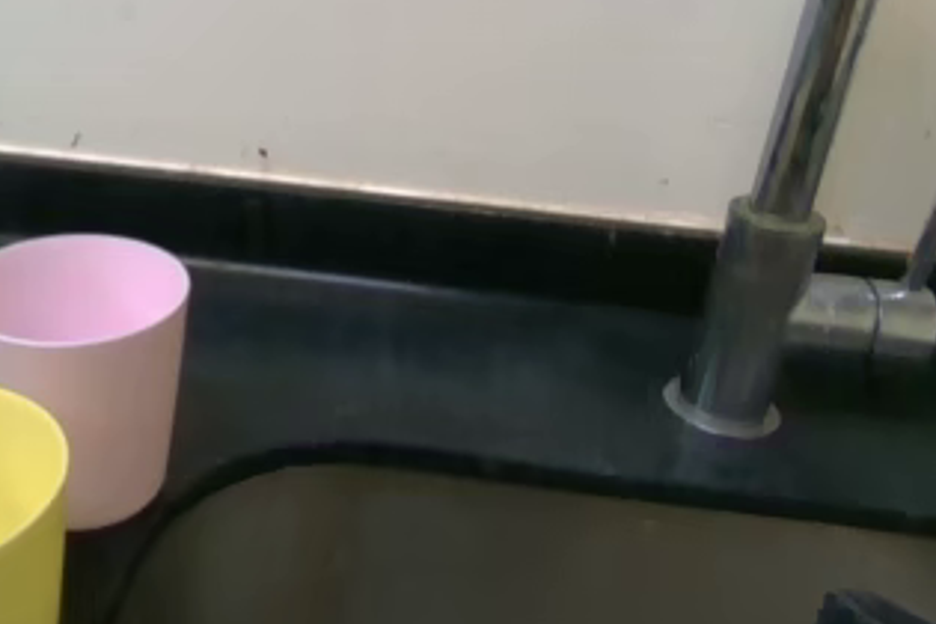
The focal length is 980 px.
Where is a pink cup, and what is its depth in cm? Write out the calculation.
Pixel: (69, 301)
Edge pixels: (69, 236), (69, 524)
Size in the image = 524 - 236 = 288 px
True size ≈ 10.0 cm
Depth = focal length * true size / size in the image = 980 * 10.0 / 288 = 34.0 cm
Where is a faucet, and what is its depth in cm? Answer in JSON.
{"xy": [782, 310], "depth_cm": 38.1}
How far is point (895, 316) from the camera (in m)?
0.38
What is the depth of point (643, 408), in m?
0.42
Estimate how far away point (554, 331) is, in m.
0.47
